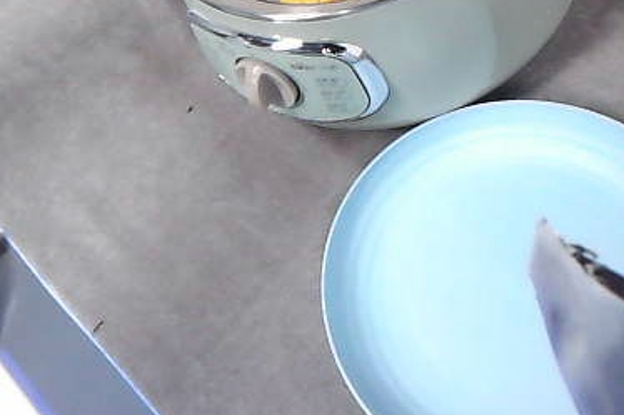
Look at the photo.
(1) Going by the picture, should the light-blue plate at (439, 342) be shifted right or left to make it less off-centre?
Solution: Left.
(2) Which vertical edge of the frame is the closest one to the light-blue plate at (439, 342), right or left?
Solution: Right.
